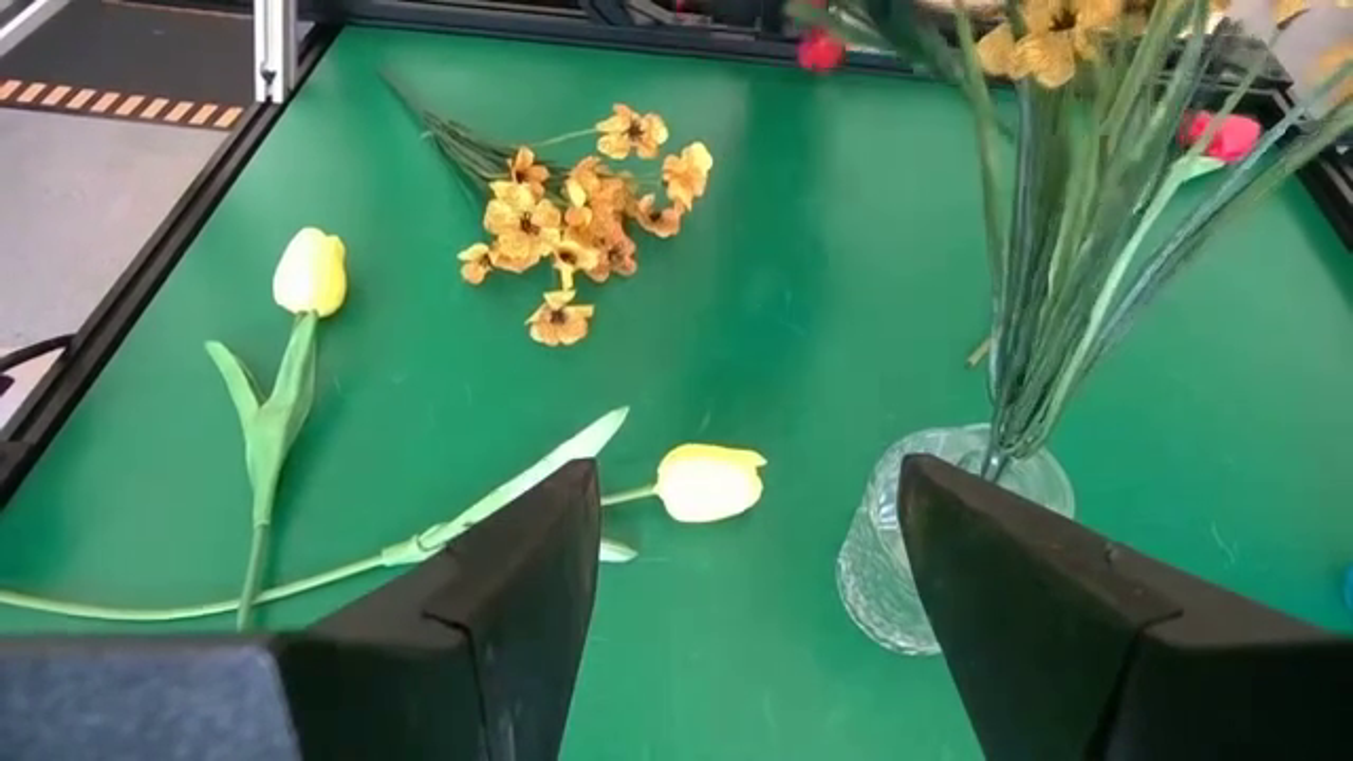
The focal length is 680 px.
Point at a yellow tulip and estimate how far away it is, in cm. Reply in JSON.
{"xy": [307, 277], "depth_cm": 34.5}
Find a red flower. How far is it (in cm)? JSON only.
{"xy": [819, 45], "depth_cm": 52.1}
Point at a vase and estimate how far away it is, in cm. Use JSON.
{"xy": [876, 584], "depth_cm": 28.0}
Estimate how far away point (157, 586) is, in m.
0.276
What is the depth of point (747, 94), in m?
0.511
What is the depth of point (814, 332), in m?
0.379
